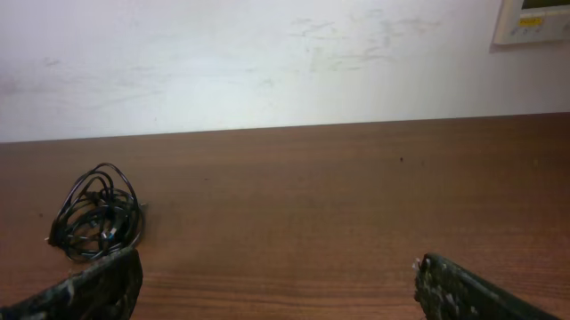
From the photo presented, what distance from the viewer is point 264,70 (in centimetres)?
58.3

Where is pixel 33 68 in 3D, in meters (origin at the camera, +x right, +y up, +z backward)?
(-0.530, 0.194, -0.609)

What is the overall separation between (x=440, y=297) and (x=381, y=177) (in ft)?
1.195

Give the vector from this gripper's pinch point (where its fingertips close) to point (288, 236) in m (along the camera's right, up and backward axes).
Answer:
(0.007, -0.056, -0.247)

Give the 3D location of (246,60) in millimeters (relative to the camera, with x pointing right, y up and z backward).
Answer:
(-72, 198, -575)

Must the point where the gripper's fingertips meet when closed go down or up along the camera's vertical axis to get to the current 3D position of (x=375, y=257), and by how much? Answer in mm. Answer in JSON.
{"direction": "down", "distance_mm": 69}

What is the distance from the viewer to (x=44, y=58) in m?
0.598

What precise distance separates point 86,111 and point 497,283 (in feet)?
2.560

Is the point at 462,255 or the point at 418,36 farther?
the point at 418,36

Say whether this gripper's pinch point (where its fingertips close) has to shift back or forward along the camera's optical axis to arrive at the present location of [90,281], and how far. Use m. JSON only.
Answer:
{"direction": "back", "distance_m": 0.025}

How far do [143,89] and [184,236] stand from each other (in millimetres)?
399

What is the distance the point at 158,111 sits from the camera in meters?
0.638

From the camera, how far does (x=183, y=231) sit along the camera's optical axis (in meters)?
0.365

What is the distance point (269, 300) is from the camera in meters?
0.271

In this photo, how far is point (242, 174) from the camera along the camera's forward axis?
47.4 cm

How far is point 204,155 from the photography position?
0.545 m

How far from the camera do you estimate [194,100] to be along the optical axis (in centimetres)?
62.1

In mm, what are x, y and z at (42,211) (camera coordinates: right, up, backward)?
(-364, -79, -434)

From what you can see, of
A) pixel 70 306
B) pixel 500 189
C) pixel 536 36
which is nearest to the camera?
pixel 70 306

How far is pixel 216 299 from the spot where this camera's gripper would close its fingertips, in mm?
217

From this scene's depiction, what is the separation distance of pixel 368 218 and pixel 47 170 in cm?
59.5

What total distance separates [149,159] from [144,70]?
0.634 feet

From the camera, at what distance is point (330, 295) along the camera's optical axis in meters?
0.270

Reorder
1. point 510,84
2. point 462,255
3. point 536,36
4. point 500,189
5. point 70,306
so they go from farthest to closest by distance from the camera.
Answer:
point 510,84
point 536,36
point 500,189
point 462,255
point 70,306

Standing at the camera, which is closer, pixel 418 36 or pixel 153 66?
pixel 418 36

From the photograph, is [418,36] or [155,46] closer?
[418,36]

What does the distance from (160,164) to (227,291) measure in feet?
1.050
